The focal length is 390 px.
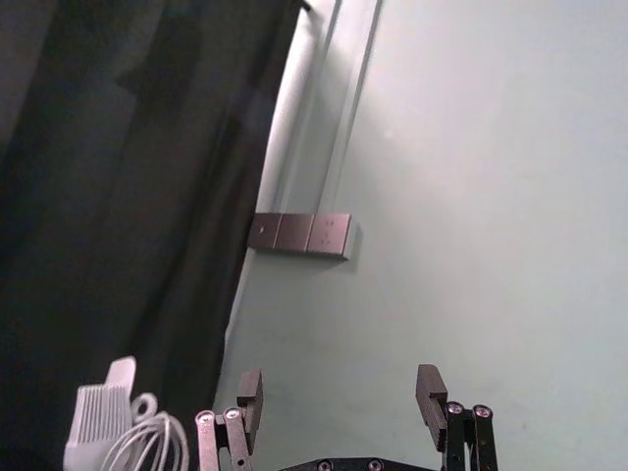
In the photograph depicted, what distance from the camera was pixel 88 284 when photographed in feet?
2.302

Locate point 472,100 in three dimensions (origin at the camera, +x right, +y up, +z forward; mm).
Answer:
(316, 270, 762)

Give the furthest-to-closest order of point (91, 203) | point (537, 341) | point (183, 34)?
point (183, 34), point (91, 203), point (537, 341)

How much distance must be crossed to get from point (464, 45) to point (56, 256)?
894 mm

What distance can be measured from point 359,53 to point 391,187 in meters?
0.407

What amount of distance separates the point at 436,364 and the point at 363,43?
78.3 centimetres

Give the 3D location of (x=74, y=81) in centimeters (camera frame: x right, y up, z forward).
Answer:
(-42.9, 27.8, 68.7)

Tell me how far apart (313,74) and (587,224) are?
76.1 cm

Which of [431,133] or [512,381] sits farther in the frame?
[431,133]

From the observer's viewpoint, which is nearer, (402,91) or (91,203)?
(91,203)

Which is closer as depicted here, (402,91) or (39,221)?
(39,221)

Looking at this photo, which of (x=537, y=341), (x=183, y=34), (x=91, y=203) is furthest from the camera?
(x=183, y=34)

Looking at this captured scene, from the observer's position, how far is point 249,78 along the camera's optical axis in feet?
3.280

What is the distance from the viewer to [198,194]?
860 mm

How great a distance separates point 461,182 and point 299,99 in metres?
0.536

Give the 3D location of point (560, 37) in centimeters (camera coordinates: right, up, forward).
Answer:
(45.9, 36.9, 70.9)

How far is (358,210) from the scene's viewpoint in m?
0.823

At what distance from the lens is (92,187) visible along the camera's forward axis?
2.328 ft

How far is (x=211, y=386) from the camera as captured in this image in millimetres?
890

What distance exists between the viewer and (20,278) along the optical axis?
62.8 centimetres

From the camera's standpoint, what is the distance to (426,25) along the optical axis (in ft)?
2.863

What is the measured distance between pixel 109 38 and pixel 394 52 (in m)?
0.603

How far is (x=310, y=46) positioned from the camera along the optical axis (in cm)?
109.3
